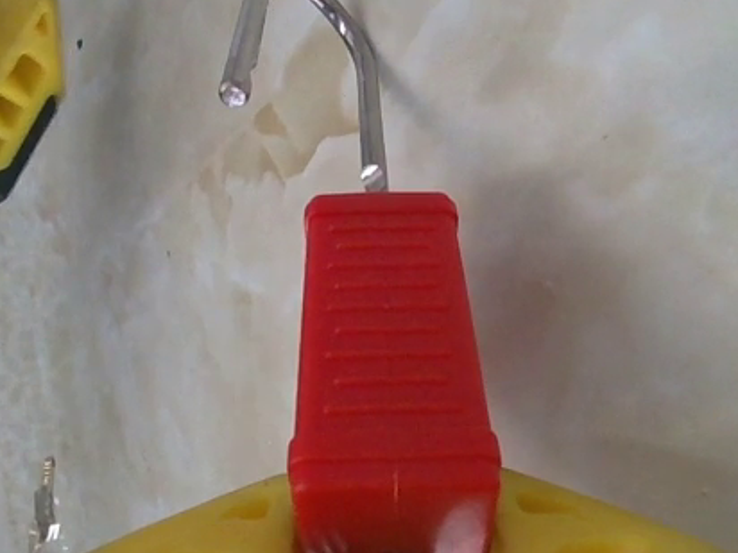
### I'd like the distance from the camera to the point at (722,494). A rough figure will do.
roughly 9 centimetres

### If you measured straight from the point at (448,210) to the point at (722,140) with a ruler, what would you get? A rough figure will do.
roughly 3 centimetres

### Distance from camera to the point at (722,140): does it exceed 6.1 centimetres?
yes

